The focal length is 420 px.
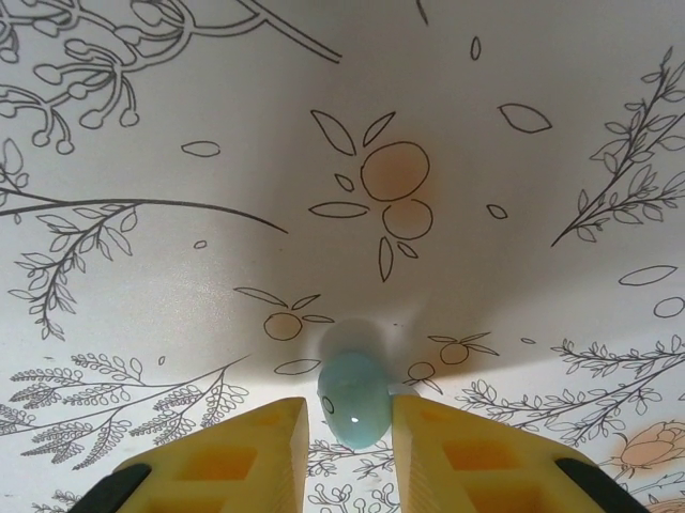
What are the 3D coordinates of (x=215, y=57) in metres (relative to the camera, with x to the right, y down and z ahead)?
(-0.021, -0.033, 0.068)

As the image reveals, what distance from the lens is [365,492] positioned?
0.404 ft

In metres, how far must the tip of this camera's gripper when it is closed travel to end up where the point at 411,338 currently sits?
0.02

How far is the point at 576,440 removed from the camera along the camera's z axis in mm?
111

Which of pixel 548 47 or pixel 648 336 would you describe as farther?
pixel 648 336

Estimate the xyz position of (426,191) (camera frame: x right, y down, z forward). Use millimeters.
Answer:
(15, -12, 79)

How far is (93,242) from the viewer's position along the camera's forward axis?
3.33 inches

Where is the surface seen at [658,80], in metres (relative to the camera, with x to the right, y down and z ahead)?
(0.053, -0.030, 0.069)

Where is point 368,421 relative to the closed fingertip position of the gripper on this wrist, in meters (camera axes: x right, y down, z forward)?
(0.004, 0.002, 0.001)

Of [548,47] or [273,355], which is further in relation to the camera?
[273,355]

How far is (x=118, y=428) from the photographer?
11.1 cm

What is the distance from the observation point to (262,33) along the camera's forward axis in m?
0.07

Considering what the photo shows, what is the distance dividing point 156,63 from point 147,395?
0.08 m

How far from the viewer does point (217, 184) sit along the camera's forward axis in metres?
0.08

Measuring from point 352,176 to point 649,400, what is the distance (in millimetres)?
95

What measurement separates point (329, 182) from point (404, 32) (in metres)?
0.03

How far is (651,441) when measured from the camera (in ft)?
0.37

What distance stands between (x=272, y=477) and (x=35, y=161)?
7.0 cm

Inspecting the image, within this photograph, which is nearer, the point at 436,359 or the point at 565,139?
the point at 565,139

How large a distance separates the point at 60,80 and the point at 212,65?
0.087ft

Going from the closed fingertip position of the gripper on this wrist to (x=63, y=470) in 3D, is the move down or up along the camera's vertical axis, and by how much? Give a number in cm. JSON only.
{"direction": "down", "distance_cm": 2.7}

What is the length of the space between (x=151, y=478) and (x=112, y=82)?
0.209ft

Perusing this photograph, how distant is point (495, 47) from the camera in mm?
67

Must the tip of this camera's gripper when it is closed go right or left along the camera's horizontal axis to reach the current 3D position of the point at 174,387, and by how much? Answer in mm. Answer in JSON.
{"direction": "left", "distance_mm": 44}

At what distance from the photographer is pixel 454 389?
0.339 ft
